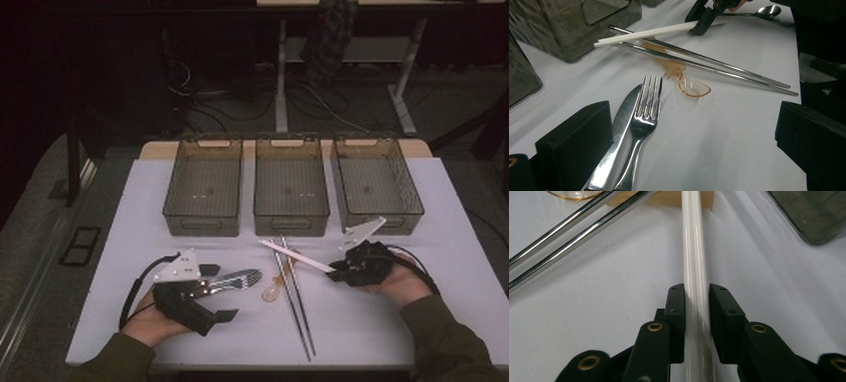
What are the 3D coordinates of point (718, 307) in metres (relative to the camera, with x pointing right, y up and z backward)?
(0.018, -0.009, -0.078)

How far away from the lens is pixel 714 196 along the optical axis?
0.458 ft

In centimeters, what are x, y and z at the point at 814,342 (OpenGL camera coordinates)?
(8.0, -3.2, -10.4)

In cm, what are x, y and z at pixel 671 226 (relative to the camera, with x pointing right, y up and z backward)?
(-0.4, 4.4, -13.2)

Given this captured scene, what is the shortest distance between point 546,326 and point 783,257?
16.0 centimetres

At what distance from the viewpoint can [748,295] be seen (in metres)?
0.11

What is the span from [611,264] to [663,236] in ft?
0.13

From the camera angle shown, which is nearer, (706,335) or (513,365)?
(706,335)

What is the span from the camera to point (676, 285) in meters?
0.11

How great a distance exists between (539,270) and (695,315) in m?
0.11

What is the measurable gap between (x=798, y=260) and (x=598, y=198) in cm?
14.1

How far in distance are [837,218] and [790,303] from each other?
5.5cm

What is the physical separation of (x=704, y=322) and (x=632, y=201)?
0.09m

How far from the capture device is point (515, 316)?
114mm

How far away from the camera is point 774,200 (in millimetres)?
135

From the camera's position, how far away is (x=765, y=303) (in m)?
0.11

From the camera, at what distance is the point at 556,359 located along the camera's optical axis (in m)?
0.10

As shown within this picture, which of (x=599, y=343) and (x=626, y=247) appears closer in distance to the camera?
(x=599, y=343)

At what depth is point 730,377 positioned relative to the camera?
0.292ft

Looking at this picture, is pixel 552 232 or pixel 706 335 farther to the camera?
pixel 552 232

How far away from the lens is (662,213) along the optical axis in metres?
0.14
